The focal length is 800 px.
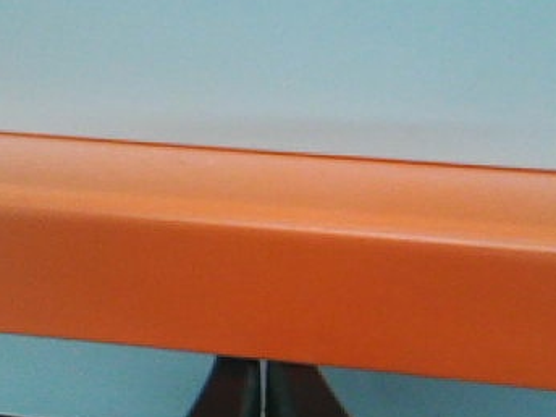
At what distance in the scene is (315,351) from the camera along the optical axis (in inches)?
4.32

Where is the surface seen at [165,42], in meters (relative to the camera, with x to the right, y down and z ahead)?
(-0.016, -0.024, 0.116)

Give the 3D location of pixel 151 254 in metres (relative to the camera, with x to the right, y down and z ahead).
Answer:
(-0.017, 0.006, 0.108)

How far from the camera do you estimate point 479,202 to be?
0.362ft

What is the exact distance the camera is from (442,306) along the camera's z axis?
0.345ft

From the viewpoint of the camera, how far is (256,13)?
0.112 meters

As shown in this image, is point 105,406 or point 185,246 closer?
point 185,246

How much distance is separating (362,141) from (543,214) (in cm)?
2.8

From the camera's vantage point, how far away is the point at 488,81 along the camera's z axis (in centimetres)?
11.2

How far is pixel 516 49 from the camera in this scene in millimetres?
109

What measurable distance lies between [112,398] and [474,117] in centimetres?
10.4

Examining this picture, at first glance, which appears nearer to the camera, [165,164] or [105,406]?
[165,164]

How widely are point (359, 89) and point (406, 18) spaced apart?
0.040 feet

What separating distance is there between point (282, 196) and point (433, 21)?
31 millimetres

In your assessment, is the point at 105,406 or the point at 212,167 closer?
the point at 212,167

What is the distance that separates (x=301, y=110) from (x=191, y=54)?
18mm

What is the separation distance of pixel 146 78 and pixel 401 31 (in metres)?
0.038

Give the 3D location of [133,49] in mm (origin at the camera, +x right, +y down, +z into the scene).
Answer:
(-21, -23, 117)

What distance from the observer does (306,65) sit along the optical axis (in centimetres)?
11.4

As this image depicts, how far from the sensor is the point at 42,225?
0.109m

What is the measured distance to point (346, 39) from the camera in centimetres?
11.2
